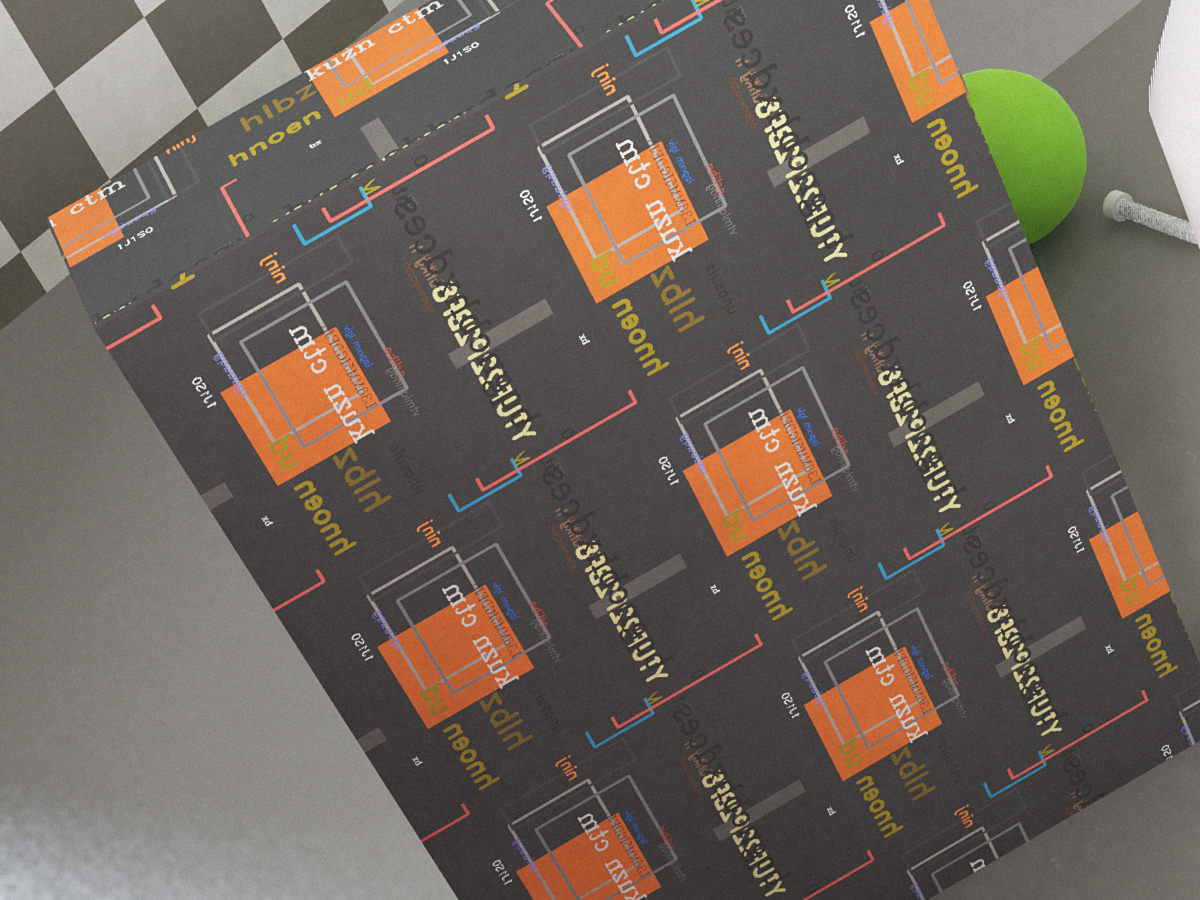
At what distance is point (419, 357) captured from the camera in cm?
78.0

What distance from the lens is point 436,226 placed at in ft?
2.507

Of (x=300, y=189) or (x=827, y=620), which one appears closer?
(x=300, y=189)

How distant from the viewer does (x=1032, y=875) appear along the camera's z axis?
35.94 inches

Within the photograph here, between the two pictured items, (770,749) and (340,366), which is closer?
(340,366)

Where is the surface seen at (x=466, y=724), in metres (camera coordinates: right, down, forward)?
(-0.033, 0.067, 0.838)

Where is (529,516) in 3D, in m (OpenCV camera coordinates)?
(-0.017, 0.016, 0.813)

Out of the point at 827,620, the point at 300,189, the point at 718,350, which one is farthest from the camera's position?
the point at 827,620

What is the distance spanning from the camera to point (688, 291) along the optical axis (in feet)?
2.609

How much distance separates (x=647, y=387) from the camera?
80.5cm

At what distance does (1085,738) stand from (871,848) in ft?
0.210

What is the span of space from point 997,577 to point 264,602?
1.114 feet

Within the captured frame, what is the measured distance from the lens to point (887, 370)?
0.826 meters

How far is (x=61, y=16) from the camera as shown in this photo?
1.355m

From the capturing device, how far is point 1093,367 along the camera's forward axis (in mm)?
1054

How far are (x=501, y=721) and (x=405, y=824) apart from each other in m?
0.196

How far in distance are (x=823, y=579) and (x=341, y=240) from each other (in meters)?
0.166

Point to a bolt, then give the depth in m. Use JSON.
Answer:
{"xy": [1146, 216], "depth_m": 1.087}
